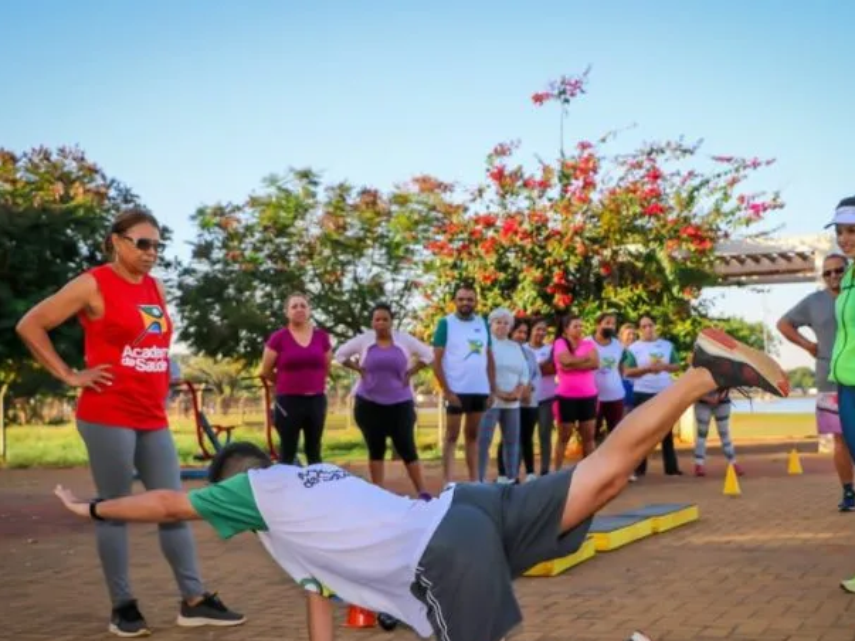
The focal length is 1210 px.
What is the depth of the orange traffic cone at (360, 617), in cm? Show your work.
Endpoints: (345, 617), (376, 617)
Actual size ≈ 15.3 cm
Apparent size = 376 - 345 = 31 px
Depth = focal length · actual size / apparent size = 1210 · 15.3 / 31 = 597.2 cm
